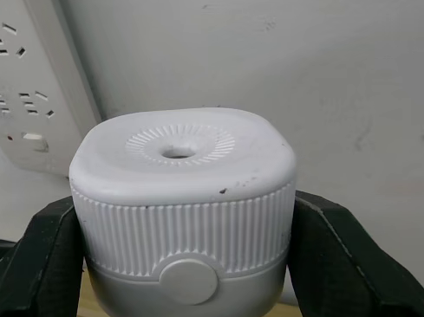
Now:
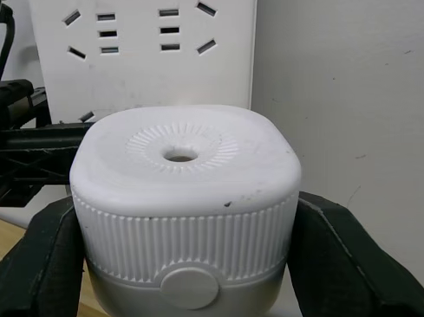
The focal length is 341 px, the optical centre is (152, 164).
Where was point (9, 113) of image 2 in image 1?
moved
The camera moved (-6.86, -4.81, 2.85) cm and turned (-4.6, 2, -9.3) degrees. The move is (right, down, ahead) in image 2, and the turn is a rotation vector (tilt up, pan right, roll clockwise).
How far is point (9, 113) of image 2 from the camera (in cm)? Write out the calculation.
Match in image 1: it moved, so can't triangulate
Depth ≈ 15.2 cm
